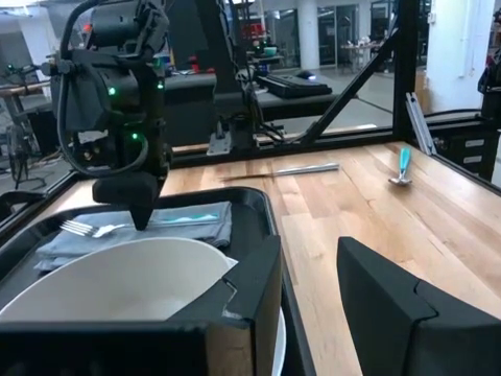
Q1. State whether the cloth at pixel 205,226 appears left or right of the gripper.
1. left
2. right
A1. 1.

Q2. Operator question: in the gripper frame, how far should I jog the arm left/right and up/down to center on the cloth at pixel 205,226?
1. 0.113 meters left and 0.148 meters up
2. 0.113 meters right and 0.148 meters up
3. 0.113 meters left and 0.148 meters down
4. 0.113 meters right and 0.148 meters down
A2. 3.

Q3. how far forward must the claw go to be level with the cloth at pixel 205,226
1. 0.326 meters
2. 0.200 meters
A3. 1.

